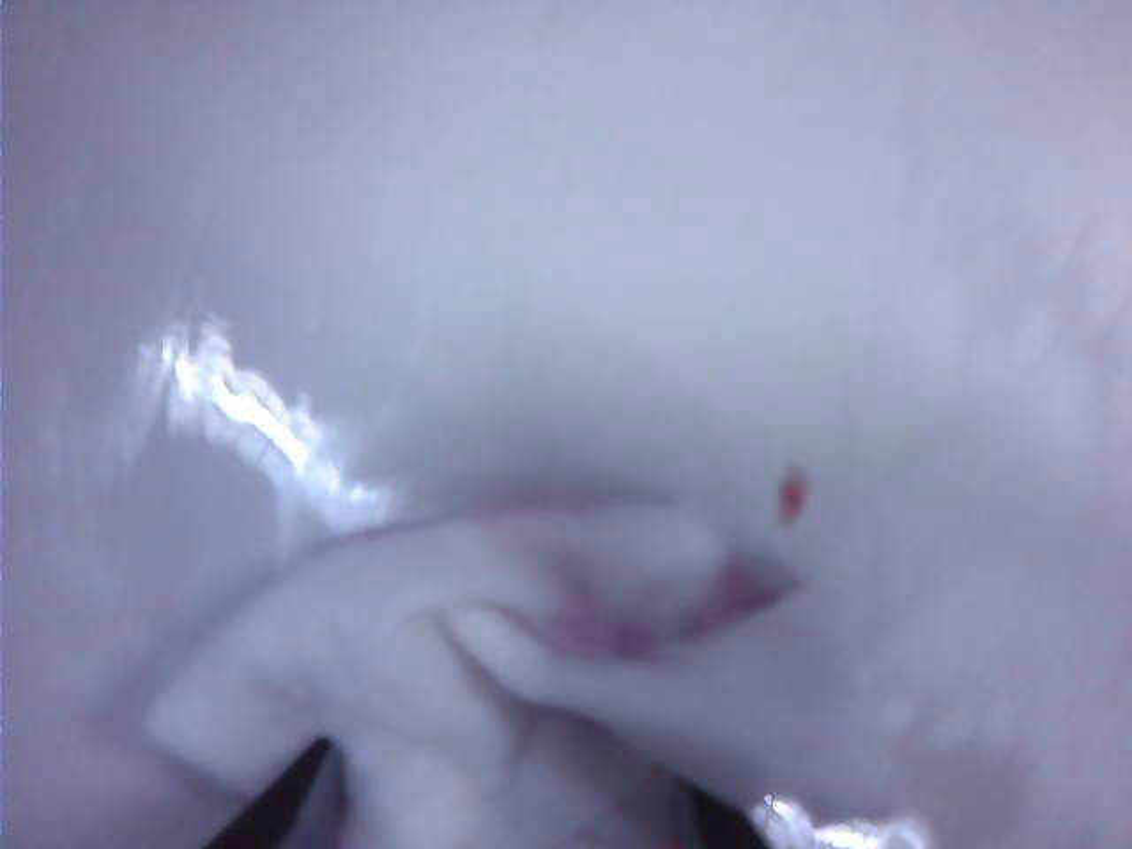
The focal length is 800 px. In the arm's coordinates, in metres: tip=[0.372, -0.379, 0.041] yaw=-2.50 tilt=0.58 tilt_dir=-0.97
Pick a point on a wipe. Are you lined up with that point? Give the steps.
Wipe: at (533, 655)
Going straight down, the gripper lands at: (502, 748)
Error right in the image: about 0.003 m
Error up in the image: about 0.011 m
Image right, in the arm's axes = (cos(yaw), sin(yaw)) = (cos(-2.50), sin(-2.50)) = (-0.801, -0.598)
Image up, in the arm's axes = (-sin(yaw), cos(yaw)) = (0.598, -0.801)
Move = error right * image right + error up * image up = 0.003 * (-0.801, -0.598) + 0.011 * (0.598, -0.801) = (0.004, -0.011) m
New position = tip + move = (0.372, -0.379) + (0.004, -0.011) = (0.376, -0.390) m
Distance to move = sqrt(0.004^2 + (-0.011)^2) = 0.012 m
Lined up (within 0.02 m)? 0.012 < 0.02, so yes
